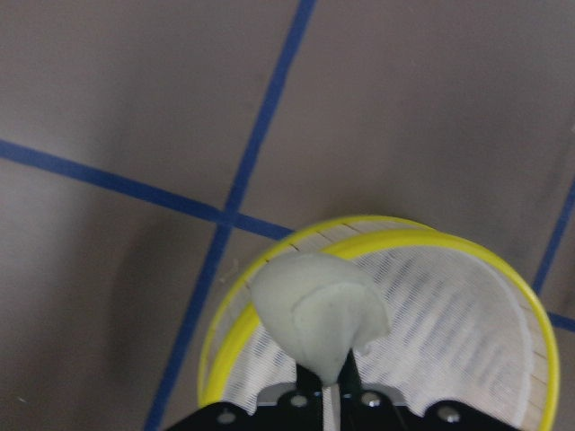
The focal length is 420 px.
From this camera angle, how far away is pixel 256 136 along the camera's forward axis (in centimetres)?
26.5

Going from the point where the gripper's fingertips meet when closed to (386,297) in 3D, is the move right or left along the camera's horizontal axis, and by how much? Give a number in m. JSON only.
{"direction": "right", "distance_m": 0.049}

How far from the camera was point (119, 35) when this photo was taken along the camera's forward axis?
0.241 metres

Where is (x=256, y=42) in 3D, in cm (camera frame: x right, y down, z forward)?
(-2.2, -10.7, 25.7)

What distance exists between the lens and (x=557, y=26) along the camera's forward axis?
0.297 m

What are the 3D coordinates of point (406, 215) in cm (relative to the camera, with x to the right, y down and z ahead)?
(8.1, 0.0, 29.3)

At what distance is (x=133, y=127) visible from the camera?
0.249 m

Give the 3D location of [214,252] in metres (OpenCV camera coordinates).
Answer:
(-0.050, 0.025, 0.269)

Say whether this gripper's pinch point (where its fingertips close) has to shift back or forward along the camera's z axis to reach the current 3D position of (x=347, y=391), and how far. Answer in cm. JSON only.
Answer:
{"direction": "back", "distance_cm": 3.8}

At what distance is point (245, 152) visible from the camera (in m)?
0.265

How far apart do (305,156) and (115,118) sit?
0.118 m

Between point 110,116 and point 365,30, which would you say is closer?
point 110,116

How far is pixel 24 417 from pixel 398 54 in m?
0.334

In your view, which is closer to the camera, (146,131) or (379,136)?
(146,131)

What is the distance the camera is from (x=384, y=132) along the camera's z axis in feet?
0.923

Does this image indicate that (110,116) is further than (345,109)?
No

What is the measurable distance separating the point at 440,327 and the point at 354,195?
10.5 cm

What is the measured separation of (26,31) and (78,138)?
2.50 inches

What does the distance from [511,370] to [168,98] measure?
0.937ft

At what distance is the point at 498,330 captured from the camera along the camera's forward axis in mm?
279

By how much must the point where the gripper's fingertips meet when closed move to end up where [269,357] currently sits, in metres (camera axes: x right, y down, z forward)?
(-0.025, 0.029, 0.092)

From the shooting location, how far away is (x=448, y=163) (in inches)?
11.58

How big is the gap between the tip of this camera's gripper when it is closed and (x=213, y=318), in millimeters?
129

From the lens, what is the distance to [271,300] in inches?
6.17

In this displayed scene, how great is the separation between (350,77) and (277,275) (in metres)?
0.164
